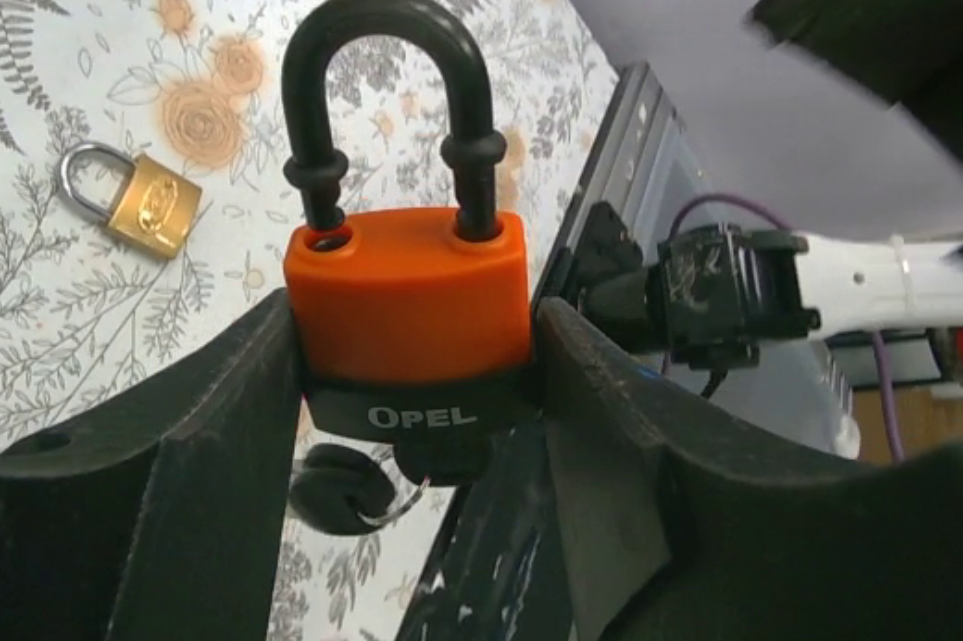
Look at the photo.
Query: Which direction must the brass padlock at x=152, y=215 be moved, horizontally, to be centred in the photograph?
Result: Right
Query: To place the brass padlock at x=152, y=215 at the orange padlock at x=408, y=297, which direction across the image would it travel, left or right?
Result: Right
Query: To reach the black shackle, does the brass padlock at x=152, y=215 need to go left or right, judging by the image?
Result: Right
